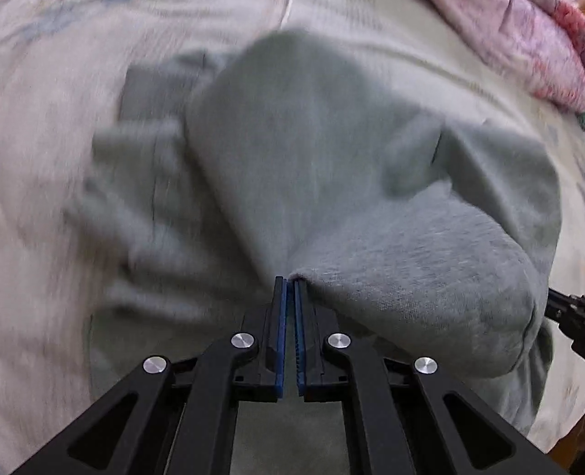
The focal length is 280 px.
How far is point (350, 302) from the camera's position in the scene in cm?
10.0

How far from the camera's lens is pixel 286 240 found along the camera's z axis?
10.9 cm

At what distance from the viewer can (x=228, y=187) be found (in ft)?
0.352

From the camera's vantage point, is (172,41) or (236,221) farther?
(172,41)

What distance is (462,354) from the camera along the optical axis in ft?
0.330

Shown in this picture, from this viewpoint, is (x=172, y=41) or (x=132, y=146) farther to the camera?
(x=172, y=41)

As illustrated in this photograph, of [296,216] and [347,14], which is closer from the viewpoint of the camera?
[296,216]

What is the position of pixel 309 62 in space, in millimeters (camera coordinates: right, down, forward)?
(9, -85, 118)

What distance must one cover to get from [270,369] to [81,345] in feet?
0.385

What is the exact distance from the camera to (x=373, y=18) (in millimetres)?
249

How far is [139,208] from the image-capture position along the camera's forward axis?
13.0 centimetres

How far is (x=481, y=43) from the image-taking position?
0.322m

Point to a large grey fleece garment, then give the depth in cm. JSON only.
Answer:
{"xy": [335, 158], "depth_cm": 12.1}

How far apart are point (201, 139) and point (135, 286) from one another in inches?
3.21

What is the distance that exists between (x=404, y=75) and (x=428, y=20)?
218mm

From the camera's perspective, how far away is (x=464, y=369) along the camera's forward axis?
4.04 inches

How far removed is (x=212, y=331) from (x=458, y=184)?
0.164 meters

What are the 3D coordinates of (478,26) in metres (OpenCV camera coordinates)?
(0.344, -0.373, 0.312)
